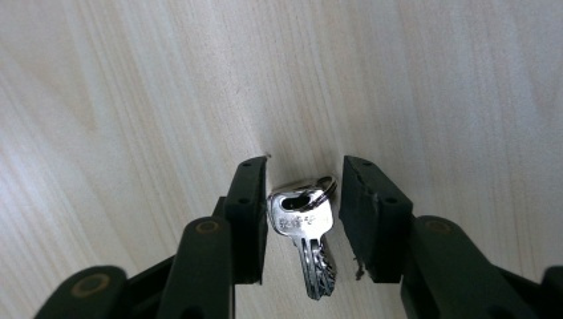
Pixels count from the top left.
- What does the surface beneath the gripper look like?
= It is a pale surface with a light wood-grain pattern.
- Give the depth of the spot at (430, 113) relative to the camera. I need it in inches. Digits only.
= 4.4
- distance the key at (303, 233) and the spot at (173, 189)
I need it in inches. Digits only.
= 2.8
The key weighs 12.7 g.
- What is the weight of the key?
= The key weighs 12.7 g.
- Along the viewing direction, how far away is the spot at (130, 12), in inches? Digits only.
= 4.7
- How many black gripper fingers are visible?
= Two
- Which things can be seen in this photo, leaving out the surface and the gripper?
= A silver key with a small metal ring
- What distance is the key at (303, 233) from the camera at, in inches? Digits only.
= 3.8
